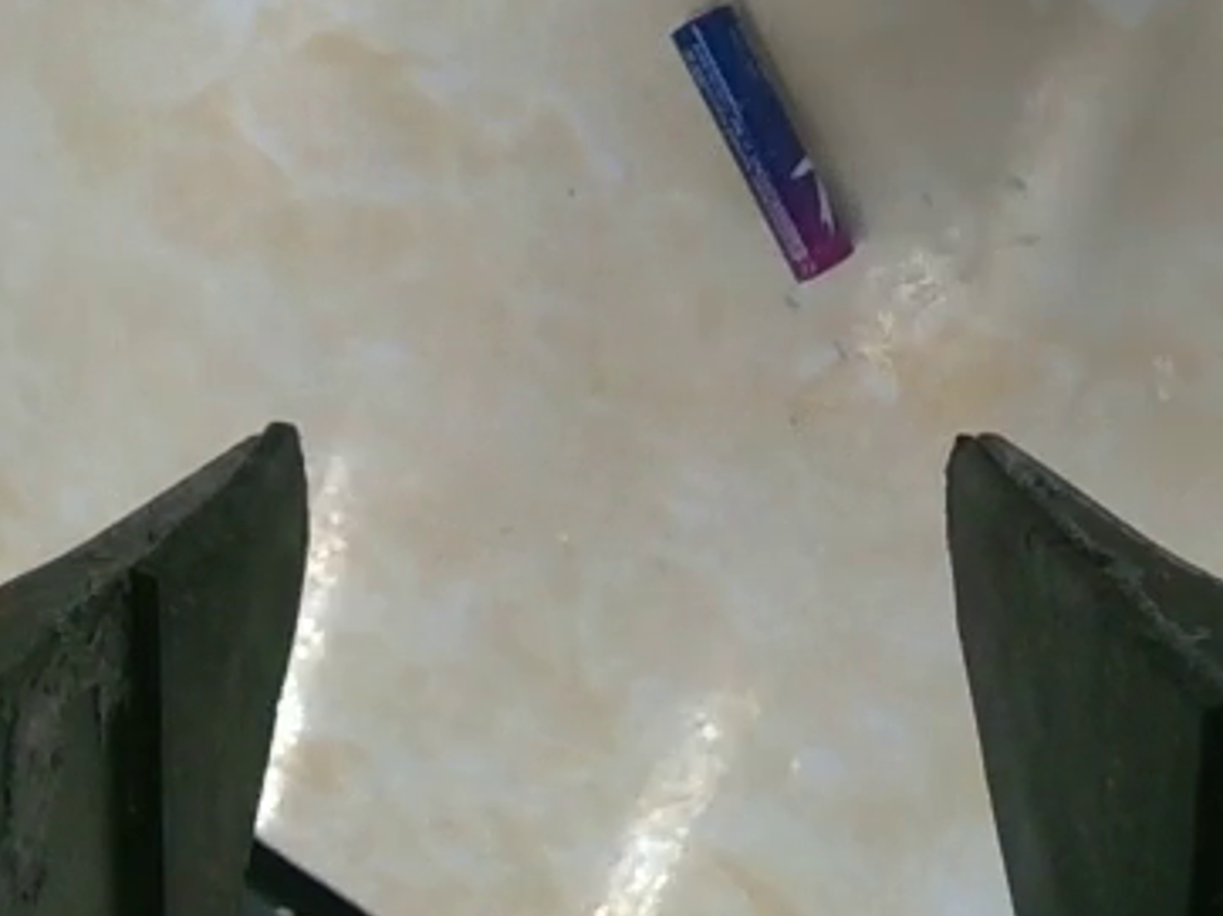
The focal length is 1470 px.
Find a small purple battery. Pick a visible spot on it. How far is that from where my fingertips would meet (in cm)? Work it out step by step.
Where the fingertips would meet: pixel (623, 465), depth ≈ 14.9 cm
Small purple battery: pixel (717, 49), depth ≈ 22.1 cm
Ahead = object depth - fingertip depth = 22.1 - 14.9 = 7.2 cm
Right of the fingertips ≈ 1.2 cm
Down from the fingertips ≈ -5.3 cm
Total distance = sqrt(ahead^2 + right^2 + down^2) = sqrt(7.2^2 + 1.2^2 + (-5.3)^2) = 9.0 cm
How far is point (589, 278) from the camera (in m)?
0.25
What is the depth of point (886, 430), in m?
0.23
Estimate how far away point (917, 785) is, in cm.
25.3
